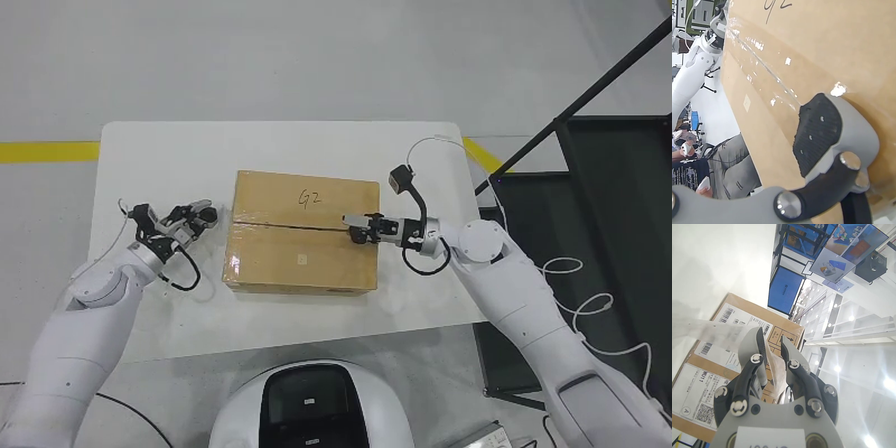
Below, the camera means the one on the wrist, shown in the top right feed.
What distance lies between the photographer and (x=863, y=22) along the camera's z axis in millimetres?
91

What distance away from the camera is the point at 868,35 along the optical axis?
0.298ft

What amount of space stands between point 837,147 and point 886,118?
1.11 inches

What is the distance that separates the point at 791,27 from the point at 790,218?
12.6 cm

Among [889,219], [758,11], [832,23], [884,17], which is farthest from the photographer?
[889,219]

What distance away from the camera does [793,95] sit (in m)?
0.143

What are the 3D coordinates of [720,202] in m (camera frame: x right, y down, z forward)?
(-0.023, 0.034, 0.061)

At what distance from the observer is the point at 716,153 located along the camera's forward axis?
110.7cm

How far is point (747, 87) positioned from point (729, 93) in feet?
0.266

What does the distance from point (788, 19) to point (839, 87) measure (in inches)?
2.85

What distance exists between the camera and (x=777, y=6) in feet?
0.477

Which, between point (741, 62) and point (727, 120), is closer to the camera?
point (741, 62)

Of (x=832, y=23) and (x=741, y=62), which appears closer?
(x=832, y=23)

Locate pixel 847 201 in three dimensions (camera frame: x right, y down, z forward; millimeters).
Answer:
(28, 40, 88)

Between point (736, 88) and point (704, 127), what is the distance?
4.156m

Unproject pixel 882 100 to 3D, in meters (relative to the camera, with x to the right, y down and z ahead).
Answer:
(0.045, -0.006, 0.091)

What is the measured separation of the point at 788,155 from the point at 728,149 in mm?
996

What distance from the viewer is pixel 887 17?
0.083 meters

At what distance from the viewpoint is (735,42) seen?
9.47 inches

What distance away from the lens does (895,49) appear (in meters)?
0.083

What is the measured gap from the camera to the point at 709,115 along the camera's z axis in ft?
11.802

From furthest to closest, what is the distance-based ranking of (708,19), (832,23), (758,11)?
(708,19)
(758,11)
(832,23)
